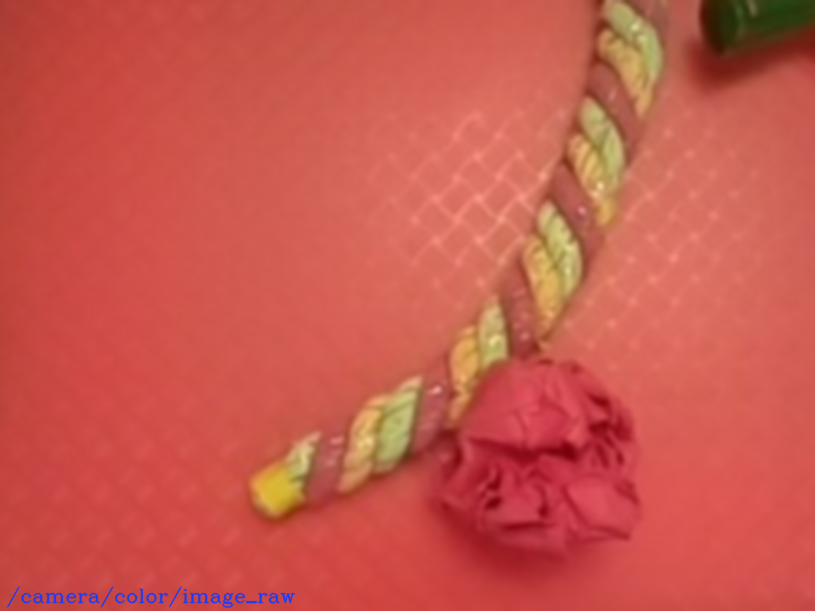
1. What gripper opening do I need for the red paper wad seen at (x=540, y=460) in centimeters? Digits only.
4.6
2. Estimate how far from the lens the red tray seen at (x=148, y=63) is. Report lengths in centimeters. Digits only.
29.7
